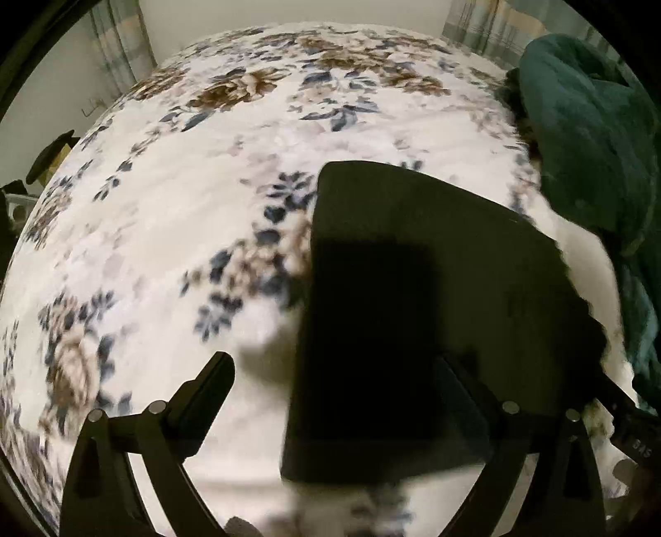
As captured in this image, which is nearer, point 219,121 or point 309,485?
point 309,485

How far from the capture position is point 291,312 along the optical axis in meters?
0.19

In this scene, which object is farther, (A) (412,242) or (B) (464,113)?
(B) (464,113)

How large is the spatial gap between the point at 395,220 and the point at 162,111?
0.44m

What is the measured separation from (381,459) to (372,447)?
0.040 ft

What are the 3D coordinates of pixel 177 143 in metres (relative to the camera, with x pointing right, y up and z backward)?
(-0.212, 0.186, -0.258)

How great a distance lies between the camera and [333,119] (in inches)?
11.16

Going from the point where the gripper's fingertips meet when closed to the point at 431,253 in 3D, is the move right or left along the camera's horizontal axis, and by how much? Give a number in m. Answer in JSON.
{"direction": "right", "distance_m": 0.084}

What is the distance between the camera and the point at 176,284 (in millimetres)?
187

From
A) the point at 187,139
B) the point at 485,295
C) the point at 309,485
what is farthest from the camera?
the point at 187,139

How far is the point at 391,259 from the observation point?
0.20m

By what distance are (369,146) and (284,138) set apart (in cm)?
10.2

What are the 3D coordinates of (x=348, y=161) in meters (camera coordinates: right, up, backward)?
(0.016, 0.122, -0.241)

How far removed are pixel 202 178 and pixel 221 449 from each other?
0.26m

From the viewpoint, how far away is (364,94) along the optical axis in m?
0.32

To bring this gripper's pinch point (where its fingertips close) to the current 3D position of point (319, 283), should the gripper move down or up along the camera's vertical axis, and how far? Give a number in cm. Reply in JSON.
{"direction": "up", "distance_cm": 3.3}

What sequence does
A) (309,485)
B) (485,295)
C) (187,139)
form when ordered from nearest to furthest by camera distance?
1. (309,485)
2. (485,295)
3. (187,139)

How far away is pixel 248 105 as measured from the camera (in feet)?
0.96

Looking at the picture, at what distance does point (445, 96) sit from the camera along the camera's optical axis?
339 mm

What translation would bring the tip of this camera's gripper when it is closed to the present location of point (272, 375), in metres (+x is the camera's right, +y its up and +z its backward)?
(-0.043, -0.033, -0.038)

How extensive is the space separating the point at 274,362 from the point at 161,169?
26.7 centimetres

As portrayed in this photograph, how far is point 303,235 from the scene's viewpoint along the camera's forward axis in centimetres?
21.2

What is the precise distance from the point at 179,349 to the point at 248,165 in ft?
0.64

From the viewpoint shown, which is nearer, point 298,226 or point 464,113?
point 298,226

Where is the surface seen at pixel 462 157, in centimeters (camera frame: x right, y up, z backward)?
(17.3, 16.4, -27.7)

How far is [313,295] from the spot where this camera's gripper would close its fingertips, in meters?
0.06

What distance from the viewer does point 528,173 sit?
0.29 m
